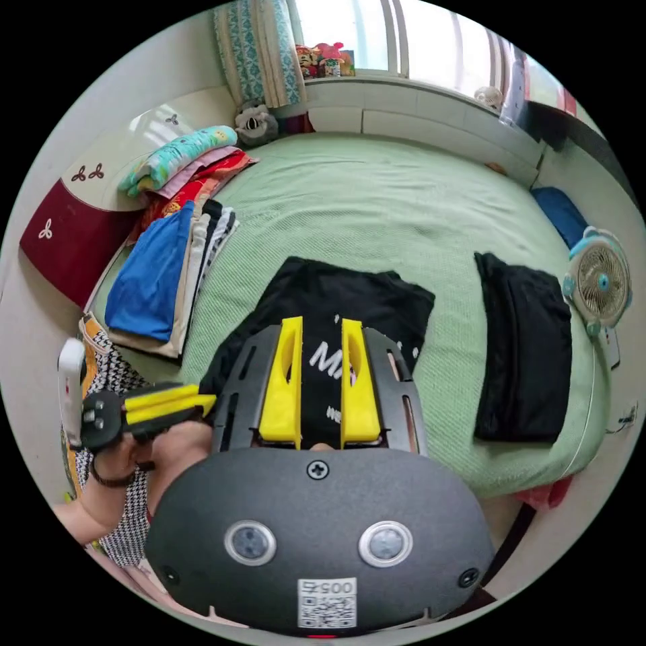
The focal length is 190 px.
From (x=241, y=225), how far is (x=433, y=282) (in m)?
0.491

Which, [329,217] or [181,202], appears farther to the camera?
[181,202]

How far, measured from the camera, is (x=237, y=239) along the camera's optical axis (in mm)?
418

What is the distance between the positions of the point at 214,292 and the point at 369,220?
0.391m

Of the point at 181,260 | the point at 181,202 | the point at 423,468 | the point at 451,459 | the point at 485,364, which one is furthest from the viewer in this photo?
the point at 181,202

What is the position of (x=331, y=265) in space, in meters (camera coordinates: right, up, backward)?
(0.012, 0.116, -0.343)

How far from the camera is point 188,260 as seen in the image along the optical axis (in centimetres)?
31.2

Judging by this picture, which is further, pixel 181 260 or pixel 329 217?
pixel 329 217

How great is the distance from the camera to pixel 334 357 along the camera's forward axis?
270 millimetres

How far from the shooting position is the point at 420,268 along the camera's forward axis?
0.333 meters

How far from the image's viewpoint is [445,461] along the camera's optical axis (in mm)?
199

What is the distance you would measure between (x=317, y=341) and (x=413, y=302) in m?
0.171

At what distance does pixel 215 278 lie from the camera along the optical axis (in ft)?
1.223

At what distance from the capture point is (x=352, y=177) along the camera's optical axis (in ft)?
1.702

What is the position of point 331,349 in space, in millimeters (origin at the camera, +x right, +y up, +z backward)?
(10, -33, -276)

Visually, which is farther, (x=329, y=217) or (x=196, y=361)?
(x=329, y=217)

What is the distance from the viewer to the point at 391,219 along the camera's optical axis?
0.395m

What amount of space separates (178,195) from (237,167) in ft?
0.969

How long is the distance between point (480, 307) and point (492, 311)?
0.027 m

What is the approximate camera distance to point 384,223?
0.391 metres

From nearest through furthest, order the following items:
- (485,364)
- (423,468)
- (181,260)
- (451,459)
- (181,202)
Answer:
(423,468) → (451,459) → (485,364) → (181,260) → (181,202)

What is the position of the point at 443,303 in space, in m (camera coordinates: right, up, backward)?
(0.213, 0.041, -0.298)

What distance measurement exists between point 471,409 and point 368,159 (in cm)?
95.0
